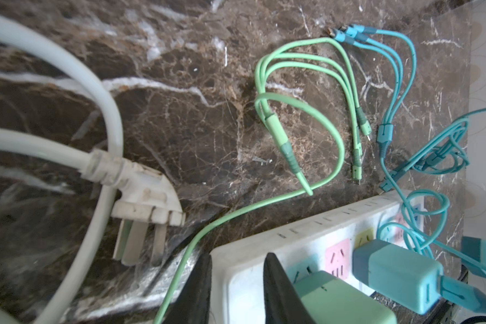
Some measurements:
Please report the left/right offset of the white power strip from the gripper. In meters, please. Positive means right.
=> +0.056
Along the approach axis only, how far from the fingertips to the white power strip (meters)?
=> 0.031
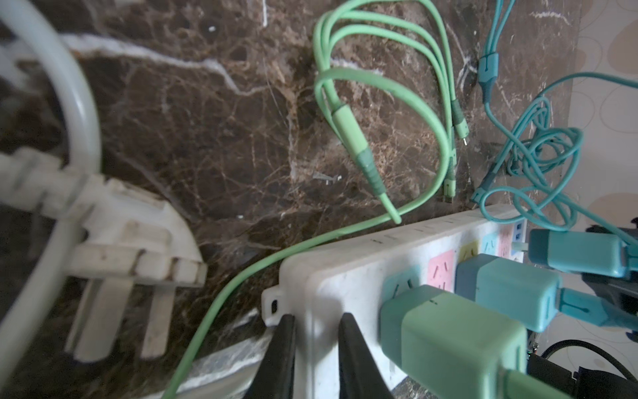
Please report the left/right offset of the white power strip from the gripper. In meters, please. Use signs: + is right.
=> +0.013
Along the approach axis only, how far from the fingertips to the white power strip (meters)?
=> 0.009
